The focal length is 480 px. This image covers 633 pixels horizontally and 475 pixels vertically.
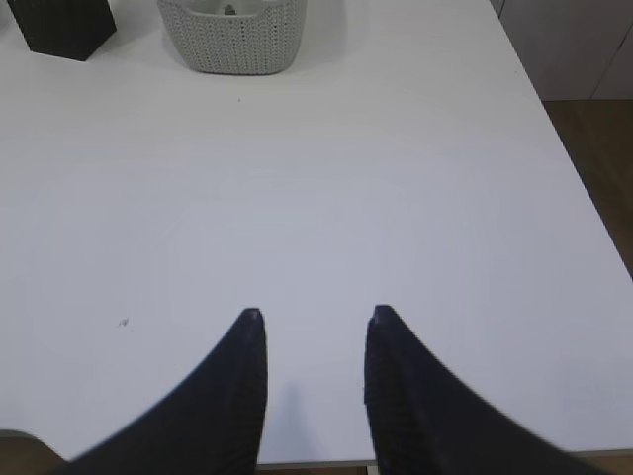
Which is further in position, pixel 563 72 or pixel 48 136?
pixel 563 72

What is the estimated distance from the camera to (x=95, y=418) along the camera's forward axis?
315mm

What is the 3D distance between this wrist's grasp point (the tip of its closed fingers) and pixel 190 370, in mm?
244

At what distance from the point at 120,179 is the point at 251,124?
136 millimetres

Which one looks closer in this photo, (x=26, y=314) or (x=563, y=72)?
(x=26, y=314)

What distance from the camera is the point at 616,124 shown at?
164.8cm

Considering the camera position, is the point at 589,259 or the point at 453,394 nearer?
the point at 453,394

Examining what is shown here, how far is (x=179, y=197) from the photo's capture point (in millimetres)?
429

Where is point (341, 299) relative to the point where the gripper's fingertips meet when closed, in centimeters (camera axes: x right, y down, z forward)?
(1.9, 3.6, 24.9)

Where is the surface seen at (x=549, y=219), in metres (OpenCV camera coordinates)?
(0.199, 0.000, 0.420)

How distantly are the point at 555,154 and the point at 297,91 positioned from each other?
26.6cm

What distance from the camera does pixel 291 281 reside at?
379 millimetres

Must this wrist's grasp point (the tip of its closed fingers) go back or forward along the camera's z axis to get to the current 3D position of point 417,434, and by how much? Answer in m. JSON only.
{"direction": "back", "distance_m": 0.049}

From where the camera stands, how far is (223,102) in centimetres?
50.8

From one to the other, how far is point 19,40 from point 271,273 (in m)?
0.440

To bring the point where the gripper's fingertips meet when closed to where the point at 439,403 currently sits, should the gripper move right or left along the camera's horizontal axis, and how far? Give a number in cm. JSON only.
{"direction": "right", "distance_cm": 2.0}

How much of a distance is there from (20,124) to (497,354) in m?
0.480

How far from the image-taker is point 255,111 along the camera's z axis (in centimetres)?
50.1

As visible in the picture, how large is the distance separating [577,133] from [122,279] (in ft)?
5.363

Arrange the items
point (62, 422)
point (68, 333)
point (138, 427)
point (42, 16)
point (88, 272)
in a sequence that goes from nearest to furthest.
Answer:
1. point (138, 427)
2. point (62, 422)
3. point (68, 333)
4. point (88, 272)
5. point (42, 16)

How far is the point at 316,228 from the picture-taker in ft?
1.346

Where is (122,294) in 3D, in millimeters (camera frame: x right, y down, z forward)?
(-149, 57, 369)

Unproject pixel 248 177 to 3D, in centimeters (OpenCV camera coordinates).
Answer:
(-6.4, -3.8, 44.4)

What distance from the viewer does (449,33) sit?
591 millimetres

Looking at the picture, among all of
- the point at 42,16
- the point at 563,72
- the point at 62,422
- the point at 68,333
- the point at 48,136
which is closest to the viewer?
the point at 62,422

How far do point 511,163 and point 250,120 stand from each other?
0.257 metres

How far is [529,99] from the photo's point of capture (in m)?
0.517
